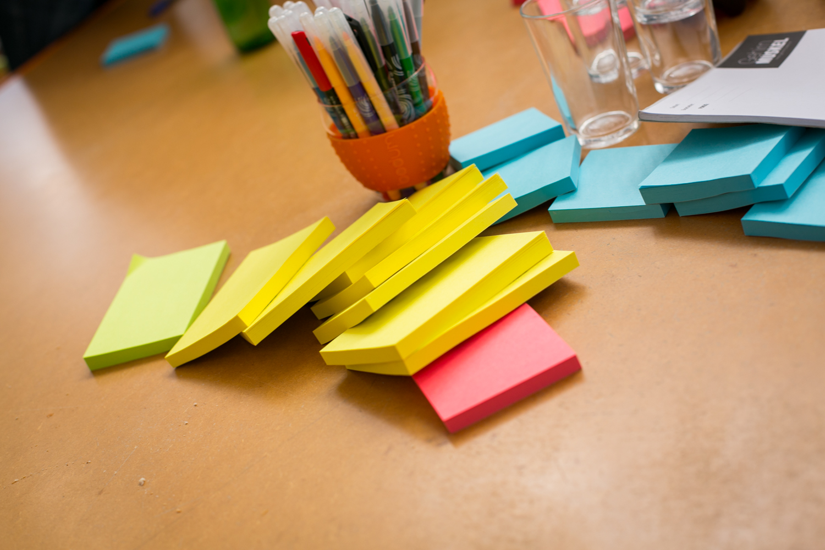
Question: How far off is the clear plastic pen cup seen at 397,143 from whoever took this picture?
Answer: approx. 581 millimetres

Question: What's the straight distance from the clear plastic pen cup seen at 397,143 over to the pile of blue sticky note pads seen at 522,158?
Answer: approx. 89 millimetres

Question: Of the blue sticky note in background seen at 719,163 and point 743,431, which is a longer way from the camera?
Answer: the blue sticky note in background seen at 719,163

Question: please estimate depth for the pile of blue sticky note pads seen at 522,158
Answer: approx. 604 millimetres

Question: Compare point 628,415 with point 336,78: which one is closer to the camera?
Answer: point 628,415

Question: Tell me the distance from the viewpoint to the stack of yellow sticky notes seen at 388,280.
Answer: approx. 494 millimetres

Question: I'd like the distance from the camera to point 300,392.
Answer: approx. 502 millimetres

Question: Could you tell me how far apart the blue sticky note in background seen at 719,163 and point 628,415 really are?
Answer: approx. 163 millimetres

